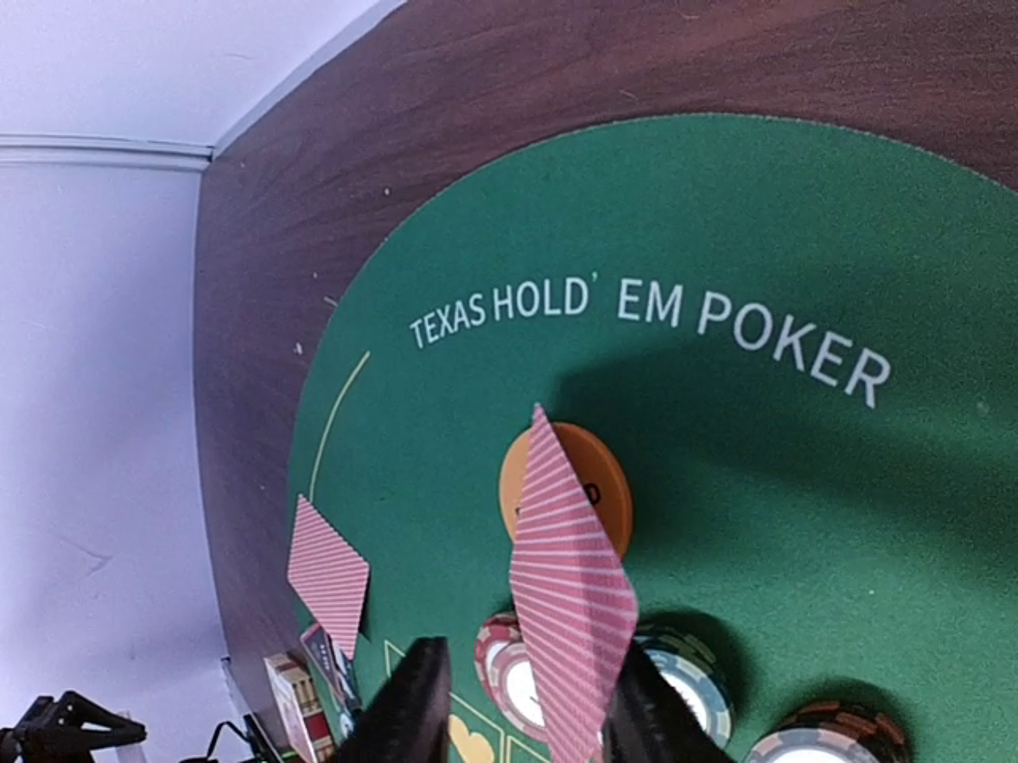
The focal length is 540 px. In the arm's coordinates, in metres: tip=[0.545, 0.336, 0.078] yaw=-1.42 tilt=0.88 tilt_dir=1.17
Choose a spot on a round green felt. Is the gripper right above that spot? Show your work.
Round green felt: at (824, 525)
Going straight down, the gripper lands at: (676, 583)
Error right in the image ≈ 0.039 m
Error up in the image ≈ 0.021 m
Image right, in the arm's axes = (cos(yaw), sin(yaw)) = (cos(-1.42), sin(-1.42)) = (0.150, -0.989)
Image up, in the arm's axes = (-sin(yaw), cos(yaw)) = (0.989, 0.150)
Move = error right × image right + error up × image up = 0.039 × (0.150, -0.989) + 0.021 × (0.989, 0.150) = (0.027, -0.035) m
Target = tip + move = (0.545, 0.336) + (0.027, -0.035) = (0.572, 0.301) m
Distance to move = √(0.027² + (-0.035)²) = 0.044 m
Lined up (within 0.02 m)? 0.044 ≥ 0.02, so no
